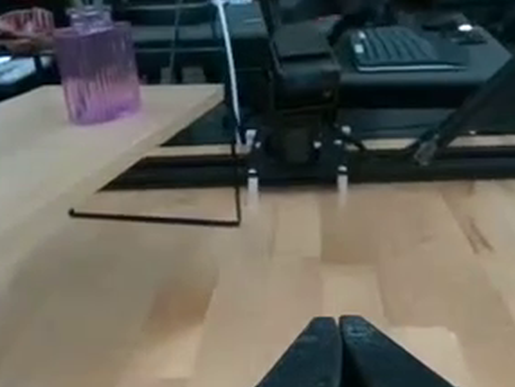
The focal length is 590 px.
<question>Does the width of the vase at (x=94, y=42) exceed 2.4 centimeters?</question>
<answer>Yep</answer>
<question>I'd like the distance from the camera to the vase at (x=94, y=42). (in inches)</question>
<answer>Around 16.7 inches</answer>
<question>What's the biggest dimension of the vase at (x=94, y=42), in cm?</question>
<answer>Around 8.3 centimeters</answer>
